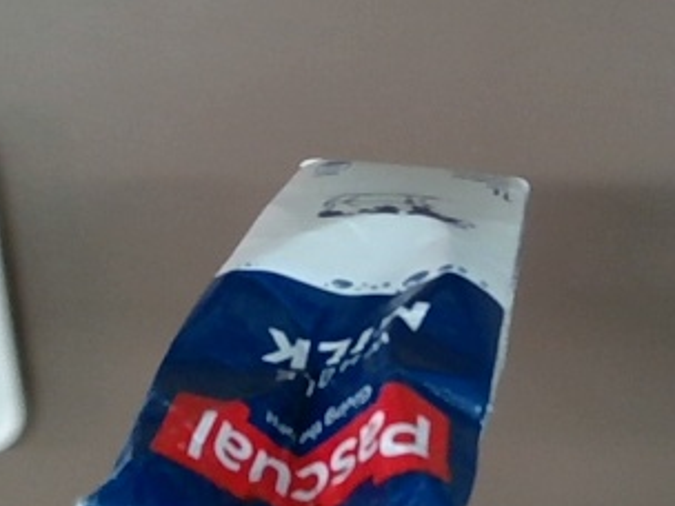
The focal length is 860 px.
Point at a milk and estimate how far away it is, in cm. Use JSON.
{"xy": [323, 424], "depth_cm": 14.2}
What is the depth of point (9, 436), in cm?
54.6
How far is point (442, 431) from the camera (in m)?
0.135
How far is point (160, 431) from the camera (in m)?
0.133
